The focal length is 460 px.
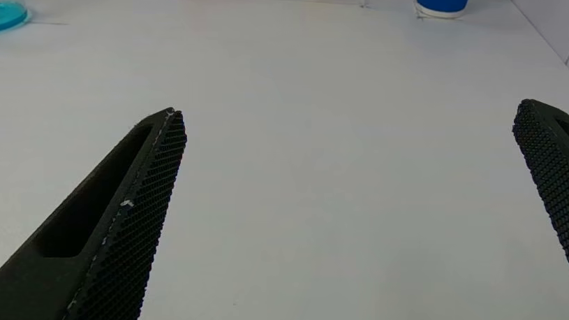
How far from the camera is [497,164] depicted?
318mm

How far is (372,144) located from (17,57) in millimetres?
326

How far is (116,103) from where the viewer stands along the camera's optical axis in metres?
0.366

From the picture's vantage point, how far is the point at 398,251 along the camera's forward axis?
10.26 inches

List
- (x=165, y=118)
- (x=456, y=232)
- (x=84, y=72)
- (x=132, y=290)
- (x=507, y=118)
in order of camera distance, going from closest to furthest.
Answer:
1. (x=132, y=290)
2. (x=165, y=118)
3. (x=456, y=232)
4. (x=507, y=118)
5. (x=84, y=72)

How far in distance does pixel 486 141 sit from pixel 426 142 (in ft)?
0.154

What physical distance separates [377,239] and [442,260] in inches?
1.51

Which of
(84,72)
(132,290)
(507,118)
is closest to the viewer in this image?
(132,290)

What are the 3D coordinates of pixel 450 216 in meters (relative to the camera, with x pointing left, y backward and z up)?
(-0.105, -0.281, -0.035)

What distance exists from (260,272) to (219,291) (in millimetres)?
23

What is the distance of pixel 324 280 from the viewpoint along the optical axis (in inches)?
9.69

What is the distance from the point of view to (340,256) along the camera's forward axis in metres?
0.258

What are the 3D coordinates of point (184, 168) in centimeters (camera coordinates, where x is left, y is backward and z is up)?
(6.6, -31.2, -0.5)

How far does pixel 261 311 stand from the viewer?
0.233m

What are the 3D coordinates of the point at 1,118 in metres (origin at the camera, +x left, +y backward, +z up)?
(0.210, -0.350, 0.031)

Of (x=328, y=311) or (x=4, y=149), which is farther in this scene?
(x=4, y=149)

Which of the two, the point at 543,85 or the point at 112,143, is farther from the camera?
the point at 543,85

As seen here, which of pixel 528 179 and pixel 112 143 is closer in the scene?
pixel 528 179

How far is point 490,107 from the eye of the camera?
0.372m

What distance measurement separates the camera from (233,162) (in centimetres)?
31.7

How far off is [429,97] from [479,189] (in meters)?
0.111

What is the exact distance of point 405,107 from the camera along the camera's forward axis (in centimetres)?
37.0

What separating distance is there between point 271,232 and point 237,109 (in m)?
0.128
